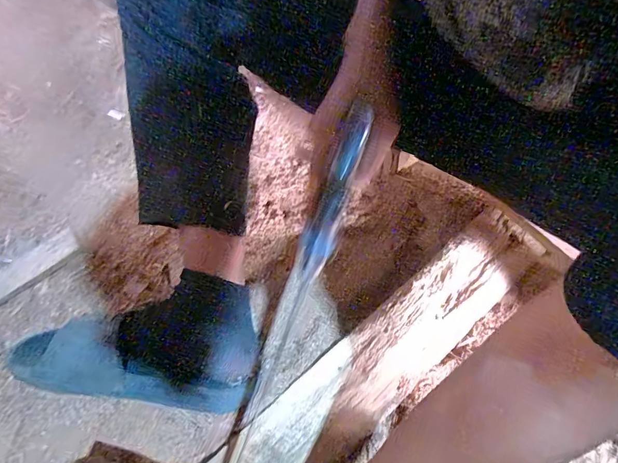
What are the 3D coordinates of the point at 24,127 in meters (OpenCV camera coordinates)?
(-0.505, -0.181, 0.757)

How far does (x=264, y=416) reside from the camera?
42.0cm

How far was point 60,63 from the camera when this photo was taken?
86.9cm

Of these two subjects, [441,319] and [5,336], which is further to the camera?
[5,336]

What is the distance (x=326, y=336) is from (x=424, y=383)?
0.131 m

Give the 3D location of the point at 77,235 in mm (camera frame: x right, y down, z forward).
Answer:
(-345, 10, 618)

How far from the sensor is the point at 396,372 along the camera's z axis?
1.448ft

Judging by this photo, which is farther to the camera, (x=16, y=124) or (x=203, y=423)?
(x=16, y=124)

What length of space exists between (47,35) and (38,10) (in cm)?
6.1

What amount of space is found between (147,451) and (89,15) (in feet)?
2.939

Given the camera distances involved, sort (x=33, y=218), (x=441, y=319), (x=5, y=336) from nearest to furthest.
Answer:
1. (x=441, y=319)
2. (x=5, y=336)
3. (x=33, y=218)

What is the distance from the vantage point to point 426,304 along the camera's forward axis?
477mm

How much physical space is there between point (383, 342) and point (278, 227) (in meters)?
0.252

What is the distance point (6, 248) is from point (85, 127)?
0.260 m

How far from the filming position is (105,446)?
1.429ft

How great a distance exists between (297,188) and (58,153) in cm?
41.7

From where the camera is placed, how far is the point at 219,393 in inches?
17.22

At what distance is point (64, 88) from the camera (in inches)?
32.11

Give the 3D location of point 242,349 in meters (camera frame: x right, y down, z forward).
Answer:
(-0.078, 0.144, 0.470)

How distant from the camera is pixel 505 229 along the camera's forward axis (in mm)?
529

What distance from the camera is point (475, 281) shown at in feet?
1.650

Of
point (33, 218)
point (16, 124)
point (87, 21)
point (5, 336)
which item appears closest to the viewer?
point (5, 336)

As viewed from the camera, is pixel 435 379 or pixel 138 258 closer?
pixel 435 379
